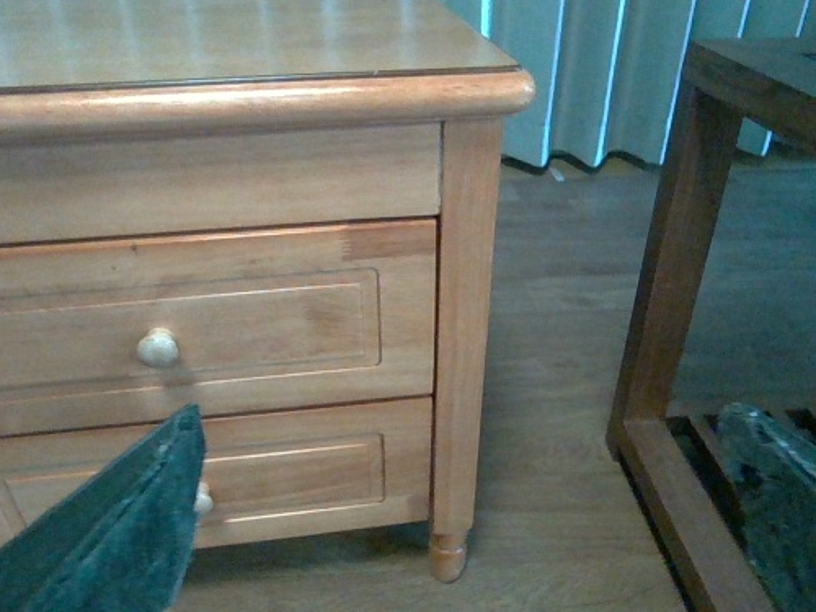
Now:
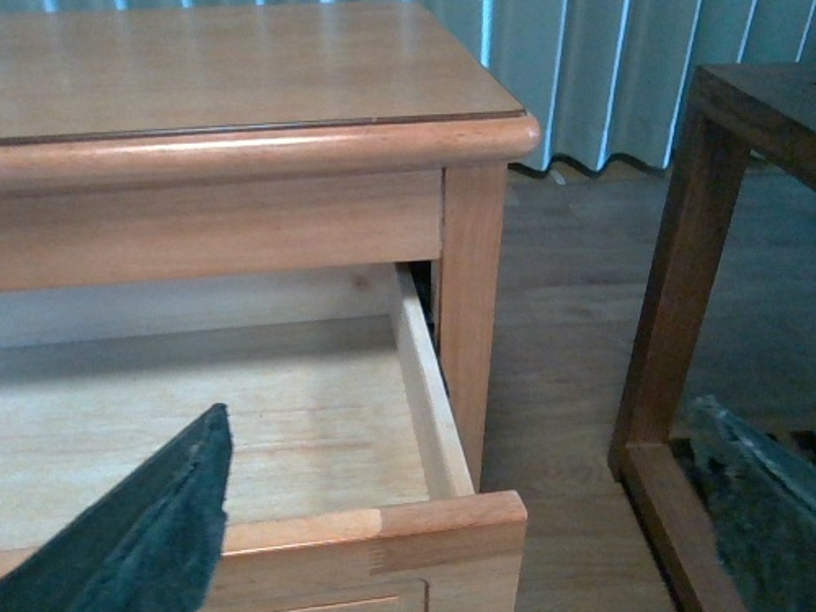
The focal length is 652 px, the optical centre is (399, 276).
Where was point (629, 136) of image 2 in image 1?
[626, 133]
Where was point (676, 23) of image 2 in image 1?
[672, 20]
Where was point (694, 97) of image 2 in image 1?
[687, 71]
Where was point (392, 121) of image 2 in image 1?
[392, 75]
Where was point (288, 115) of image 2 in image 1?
[292, 70]
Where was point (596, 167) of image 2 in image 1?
[594, 163]
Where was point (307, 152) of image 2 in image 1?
[311, 103]
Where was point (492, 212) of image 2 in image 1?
[489, 168]
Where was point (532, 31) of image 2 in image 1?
[531, 28]
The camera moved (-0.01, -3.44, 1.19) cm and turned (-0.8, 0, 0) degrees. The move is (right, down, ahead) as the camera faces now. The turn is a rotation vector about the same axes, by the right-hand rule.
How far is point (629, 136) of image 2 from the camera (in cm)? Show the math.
Match in image 1: (626, 133)
Lens distortion: small
Corrected for the turn = (626, 133) rotated by (0.8, 0, 0) degrees = (627, 123)
Shift in y = 123 − 136 = -13 px
Pixels from centre = 123 − 276 = -153 px
Depth = (focal length × move down − pixels from centre × move ahead) / shift = (652 × (-3.44) − (-153) × 1.19) / (-13) = (-2242.88 − (-182.07)) / (-13) = -2060.81 / (-13) = 158.5 cm
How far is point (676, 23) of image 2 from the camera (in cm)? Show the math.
Match in image 1: (672, 20)
Lens distortion: small
Corrected for the turn = (672, 20) rotated by (0.8, 0, 0) degrees = (674, 9)
Shift in y = 9 − 23 = -14 px
Pixels from centre = 9 − 276 = -267 px
Depth = (focal length × move down − pixels from centre × move ahead) / shift = (652 × (-3.44) − (-267) × 1.19) / (-14) = (-2242.88 − (-317.73)) / (-14) = -1925.15 / (-14) = 137.5 cm
